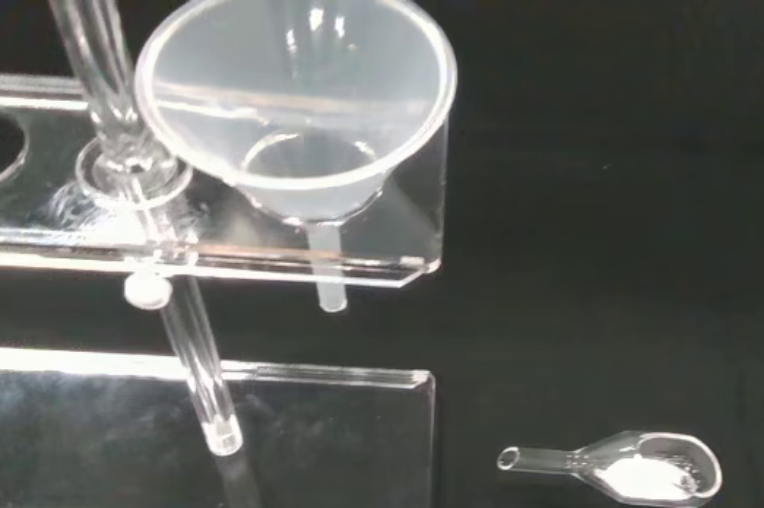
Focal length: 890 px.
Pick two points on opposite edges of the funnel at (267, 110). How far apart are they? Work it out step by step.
Actual size: about 8.3 cm
Edge pixels: (140, 110), (447, 110)
Apparent size = 447 - 140 = 307 px
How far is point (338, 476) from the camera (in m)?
0.42
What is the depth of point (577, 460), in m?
0.43
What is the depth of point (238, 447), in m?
0.42
